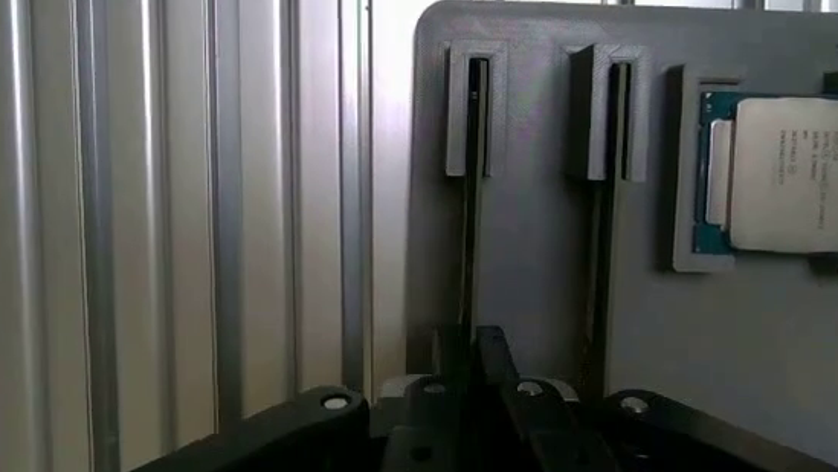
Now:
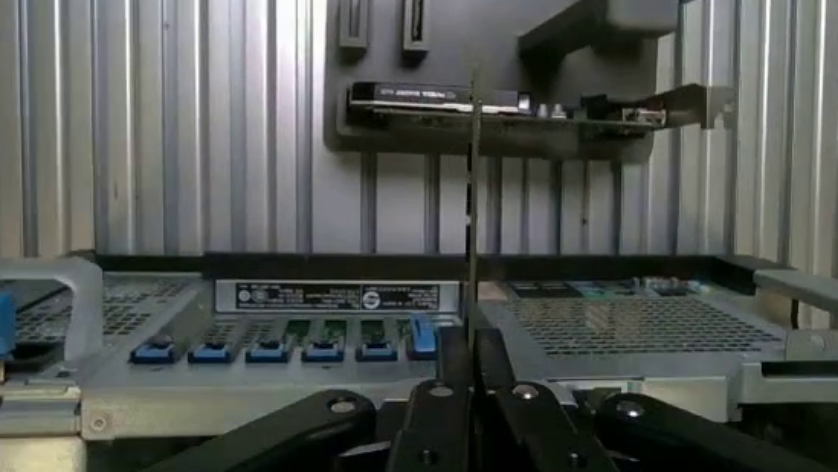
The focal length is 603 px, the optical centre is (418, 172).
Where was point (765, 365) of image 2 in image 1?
out of view
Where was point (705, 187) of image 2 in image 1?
out of view
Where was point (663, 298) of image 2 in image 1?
out of view
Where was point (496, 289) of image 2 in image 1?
out of view
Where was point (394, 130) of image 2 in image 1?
out of view
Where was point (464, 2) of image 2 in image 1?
hidden
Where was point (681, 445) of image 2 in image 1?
on the gripper
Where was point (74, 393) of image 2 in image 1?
out of view
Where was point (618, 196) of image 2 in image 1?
out of view
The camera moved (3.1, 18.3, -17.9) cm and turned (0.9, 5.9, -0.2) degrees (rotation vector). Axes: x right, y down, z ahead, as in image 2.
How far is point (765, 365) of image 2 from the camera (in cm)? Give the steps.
Match in image 1: out of view, so can't triangulate
Depth: about 23.6 cm
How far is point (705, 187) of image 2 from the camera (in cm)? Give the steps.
Match in image 1: out of view, so can't triangulate
Depth: about 39.3 cm
